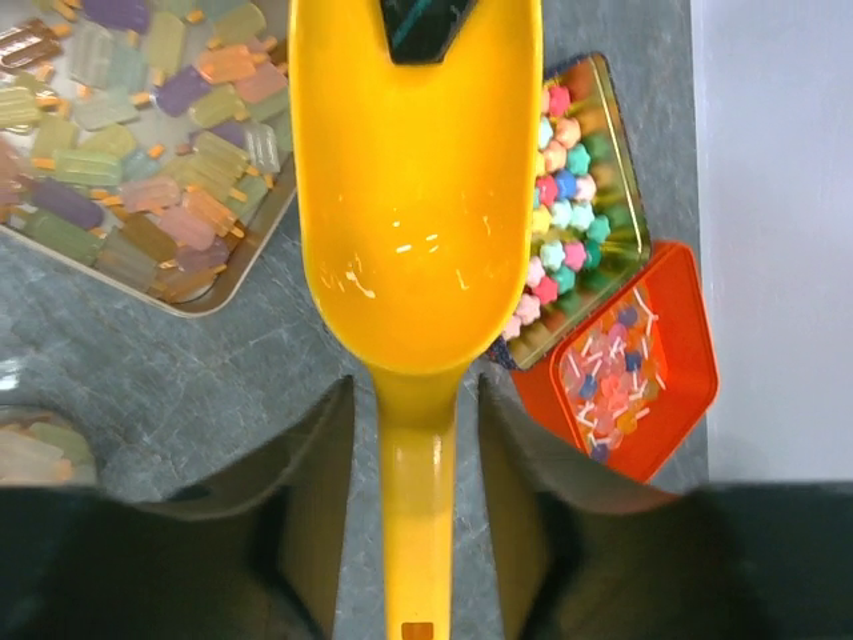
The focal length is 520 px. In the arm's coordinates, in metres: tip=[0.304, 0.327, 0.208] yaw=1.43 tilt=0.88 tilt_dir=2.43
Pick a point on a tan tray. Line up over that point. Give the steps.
Tan tray: pixel (155, 127)
Going straight down, the gripper lands at: (417, 394)
Offset right in the image ~ -0.040 m
Offset up in the image ~ 0.101 m
Image right, in the arm's axes = (cos(yaw), sin(yaw)) = (cos(1.43), sin(1.43)) = (0.140, 0.990)
Image up, in the arm's axes = (-sin(yaw), cos(yaw)) = (-0.990, 0.140)
Move = offset right * image right + offset up * image up = -0.040 * (0.140, 0.990) + 0.101 * (-0.990, 0.140) = (-0.106, -0.025) m
Goal = tip + move = (0.304, 0.327) + (-0.106, -0.025) = (0.198, 0.302) m
Distance to move = sqrt((-0.106)**2 + (-0.025)**2) = 0.109 m
Lined up already (within 0.02 m)? 0.109 >= 0.02, so no
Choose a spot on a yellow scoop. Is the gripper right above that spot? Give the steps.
Yellow scoop: pixel (416, 170)
Going straight down, the gripper lands at: (417, 394)
Offset right in the image ~ 0.001 m
Offset up in the image ~ 0.063 m
Image right, in the arm's axes = (cos(yaw), sin(yaw)) = (cos(1.43), sin(1.43)) = (0.140, 0.990)
Image up, in the arm's axes = (-sin(yaw), cos(yaw)) = (-0.990, 0.140)
Move = offset right * image right + offset up * image up = 0.001 * (0.140, 0.990) + 0.063 * (-0.990, 0.140) = (-0.062, 0.010) m
Goal = tip + move = (0.304, 0.327) + (-0.062, 0.010) = (0.242, 0.337) m
Distance to move = sqrt((-0.062)**2 + 0.010**2) = 0.063 m
Lined up (within 0.02 m)? 0.063 >= 0.02, so no
